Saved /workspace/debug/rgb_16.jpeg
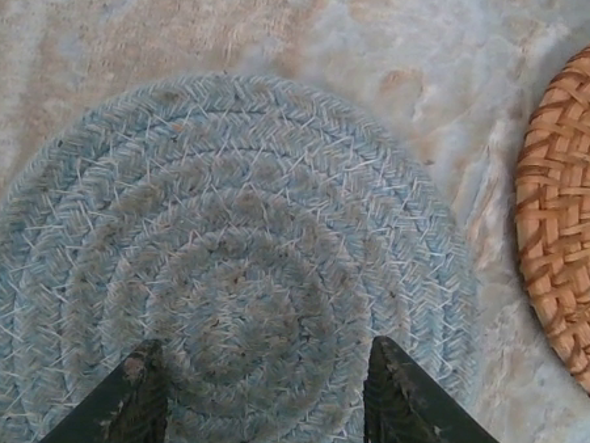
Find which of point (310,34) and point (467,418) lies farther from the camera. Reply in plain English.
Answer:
Point (310,34), by depth.
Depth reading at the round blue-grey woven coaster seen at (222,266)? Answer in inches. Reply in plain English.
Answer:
The depth is 4.1 inches.
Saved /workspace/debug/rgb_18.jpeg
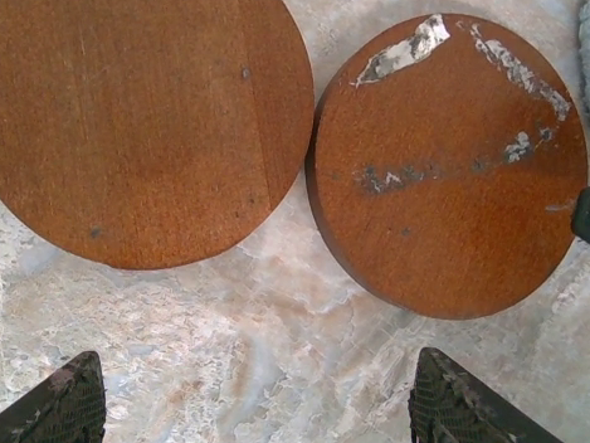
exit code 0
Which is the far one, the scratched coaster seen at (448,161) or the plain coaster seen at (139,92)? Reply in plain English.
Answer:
The scratched coaster lies farther out.
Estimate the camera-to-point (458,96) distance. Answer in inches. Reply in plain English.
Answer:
The camera is 7.1 inches from point (458,96).
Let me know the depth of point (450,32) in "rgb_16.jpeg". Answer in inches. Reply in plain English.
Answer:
Looks like 4.8 inches.
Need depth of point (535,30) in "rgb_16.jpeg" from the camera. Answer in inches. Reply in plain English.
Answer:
Approximately 5.1 inches.
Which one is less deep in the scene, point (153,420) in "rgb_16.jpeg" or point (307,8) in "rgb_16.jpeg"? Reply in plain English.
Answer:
That would be point (153,420) in "rgb_16.jpeg".
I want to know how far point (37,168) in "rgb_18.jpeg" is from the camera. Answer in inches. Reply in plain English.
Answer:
Estimated at 5.5 inches.
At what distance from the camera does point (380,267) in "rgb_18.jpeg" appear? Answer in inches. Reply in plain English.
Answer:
Depth: 6.8 inches.
